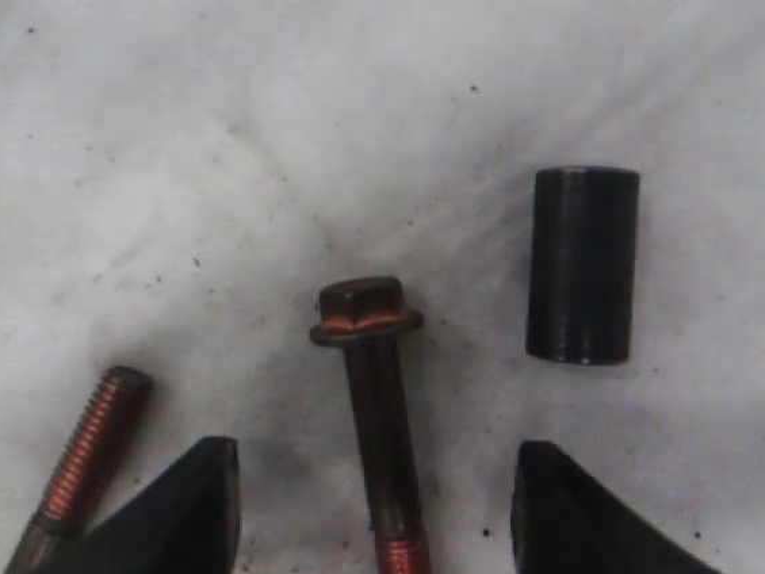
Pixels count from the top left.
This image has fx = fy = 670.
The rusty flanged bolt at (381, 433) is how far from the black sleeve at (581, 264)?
roughly 0.046 metres

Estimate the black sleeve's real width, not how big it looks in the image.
roughly 0.017 metres

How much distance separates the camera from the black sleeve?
roughly 0.114 metres

